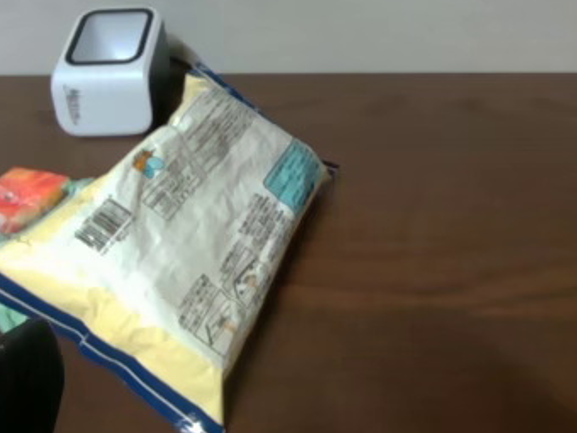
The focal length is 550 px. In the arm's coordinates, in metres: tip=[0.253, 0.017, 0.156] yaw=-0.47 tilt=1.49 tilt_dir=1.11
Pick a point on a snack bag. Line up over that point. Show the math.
Snack bag: at (146, 265)
Spot straight below the gripper: below the image
Gap right in the image ~ -0.089 m
Gap up in the image ~ 0.133 m
Image right, in the arm's axes = (cos(yaw), sin(yaw)) = (cos(-0.47), sin(-0.47)) = (0.892, -0.453)
Image up, in the arm's axes = (-sin(yaw), cos(yaw)) = (0.453, 0.892)
Move = gap right * image right + gap up * image up = -0.089 * (0.892, -0.453) + 0.133 * (0.453, 0.892) = (-0.019, 0.159) m
New position = tip + move = (0.253, 0.017) + (-0.019, 0.159) = (0.234, 0.176) m
Length of the move = sqrt((-0.019)**2 + 0.159**2) = 0.160 m
Lined up before moving (within 0.02 m)? 0.160 >= 0.02, so no
